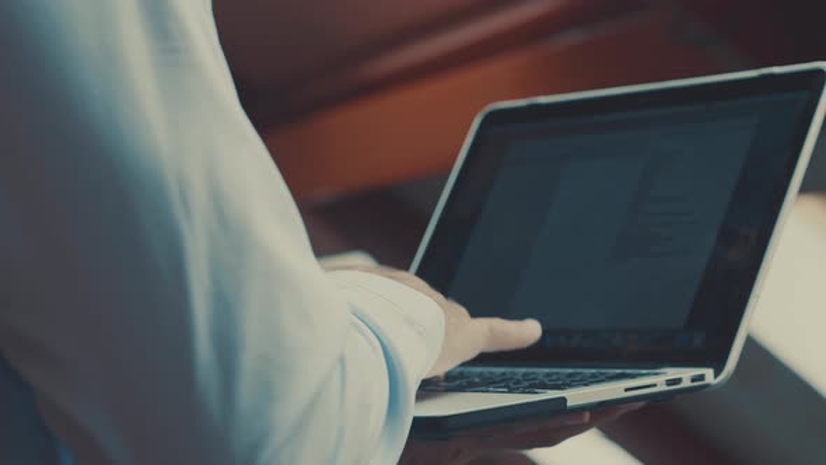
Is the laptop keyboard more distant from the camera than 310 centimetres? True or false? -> false
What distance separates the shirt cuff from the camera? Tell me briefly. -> 111.7 centimetres from the camera.
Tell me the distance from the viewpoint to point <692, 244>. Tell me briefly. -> Roughly 140.5 centimetres.
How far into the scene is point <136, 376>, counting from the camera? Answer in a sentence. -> That's 98.1 centimetres.
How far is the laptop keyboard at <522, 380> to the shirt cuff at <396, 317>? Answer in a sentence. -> It comes to 26.0 centimetres.
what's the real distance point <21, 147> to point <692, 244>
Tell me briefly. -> Roughly 64.0 centimetres.
